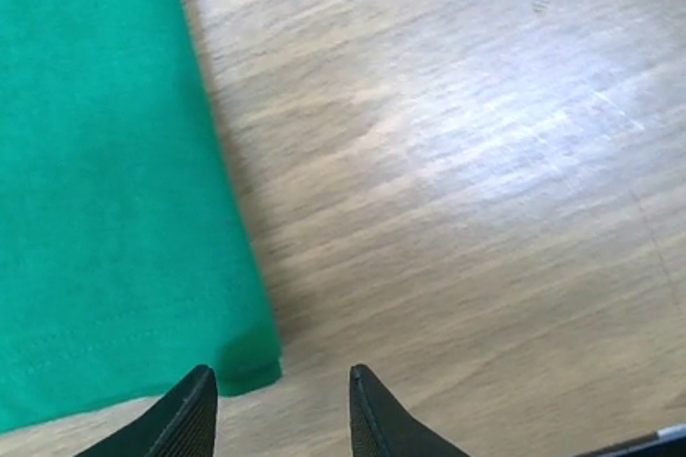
With respect to the gripper tips, the lateral displacement of the green cloth seen at <10, 240> is 67mm left.
To be level with the green cloth seen at <10, 240>, the gripper must still advance 34mm.
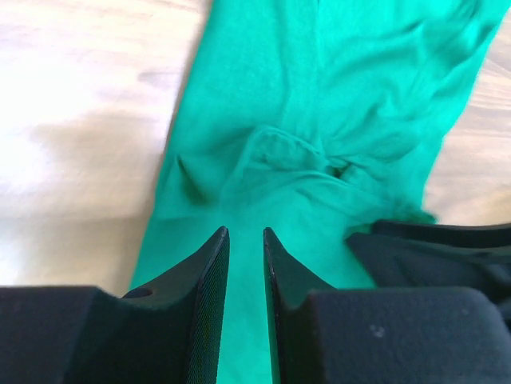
With respect to the gripper tips, the lateral displacement of the green cloth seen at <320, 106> is 50mm right.
To be level with the green cloth, the gripper must still advance 105mm.
